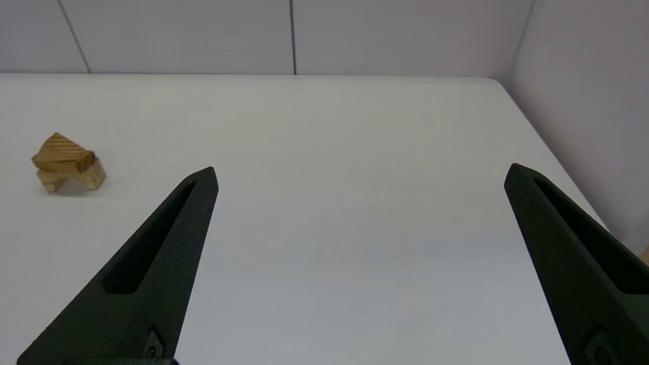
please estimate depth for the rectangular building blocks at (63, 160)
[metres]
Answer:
~0.413 m.
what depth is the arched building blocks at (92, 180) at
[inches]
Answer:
~16.8 in.
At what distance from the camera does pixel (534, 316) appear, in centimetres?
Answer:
~30.6 cm.
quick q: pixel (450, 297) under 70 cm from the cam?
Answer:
Yes.
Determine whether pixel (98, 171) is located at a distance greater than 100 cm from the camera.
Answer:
No.
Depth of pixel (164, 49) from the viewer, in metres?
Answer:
~0.676 m.
